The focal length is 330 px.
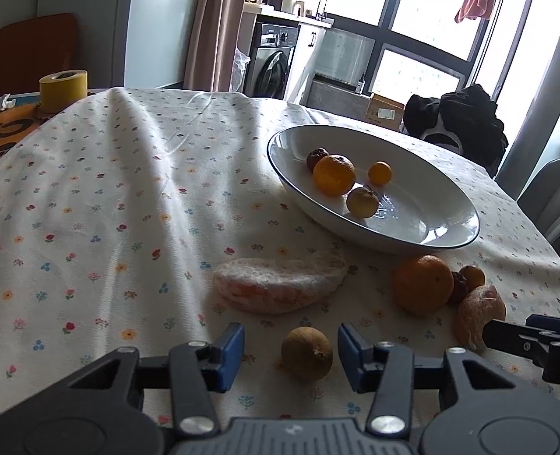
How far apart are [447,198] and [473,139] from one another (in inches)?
38.57

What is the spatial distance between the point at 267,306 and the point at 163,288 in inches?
2.35

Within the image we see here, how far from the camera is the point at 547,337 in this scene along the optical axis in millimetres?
122

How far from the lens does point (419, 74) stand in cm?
241.5

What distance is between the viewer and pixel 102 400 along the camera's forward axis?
5.9 centimetres

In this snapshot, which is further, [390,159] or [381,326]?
[390,159]

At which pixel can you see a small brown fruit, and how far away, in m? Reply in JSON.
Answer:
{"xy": [306, 353], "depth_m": 0.145}

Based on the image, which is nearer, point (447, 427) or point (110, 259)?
point (447, 427)

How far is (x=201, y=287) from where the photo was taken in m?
0.186

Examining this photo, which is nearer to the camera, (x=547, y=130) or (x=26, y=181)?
(x=26, y=181)

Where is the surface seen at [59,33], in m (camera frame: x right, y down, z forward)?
(-0.682, -0.614, 0.697)

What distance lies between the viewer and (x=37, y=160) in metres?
0.252

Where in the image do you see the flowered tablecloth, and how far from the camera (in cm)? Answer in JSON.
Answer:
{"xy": [78, 206], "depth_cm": 21.9}

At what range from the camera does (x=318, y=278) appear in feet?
0.607

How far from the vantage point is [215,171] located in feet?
0.983

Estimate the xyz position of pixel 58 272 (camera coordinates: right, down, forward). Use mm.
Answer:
(-140, 25, 169)

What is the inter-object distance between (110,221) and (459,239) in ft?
0.888

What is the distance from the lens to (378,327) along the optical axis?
0.620ft

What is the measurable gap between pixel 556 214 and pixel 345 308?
45.57 inches
